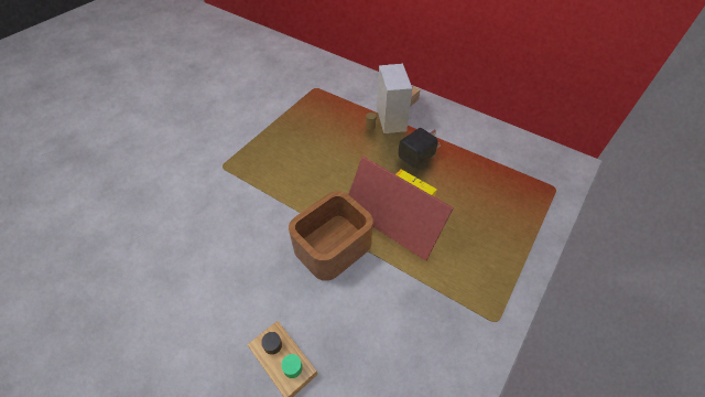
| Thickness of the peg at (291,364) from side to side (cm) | 1.9 |
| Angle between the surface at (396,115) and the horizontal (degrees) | 90 |
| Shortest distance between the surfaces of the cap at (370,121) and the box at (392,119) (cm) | 1.0 |
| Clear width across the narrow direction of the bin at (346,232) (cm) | 5.7 |
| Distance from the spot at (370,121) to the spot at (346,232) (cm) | 20.3 |
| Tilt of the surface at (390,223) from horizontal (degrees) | 60 |
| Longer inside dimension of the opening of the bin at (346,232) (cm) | 7.2 |
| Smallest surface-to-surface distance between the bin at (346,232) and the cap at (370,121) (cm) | 17.2 |
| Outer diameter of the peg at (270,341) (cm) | 1.9 |
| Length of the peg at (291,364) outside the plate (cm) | 1.4 |
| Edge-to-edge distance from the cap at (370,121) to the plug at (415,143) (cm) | 6.7 |
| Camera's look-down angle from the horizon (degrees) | 52 |
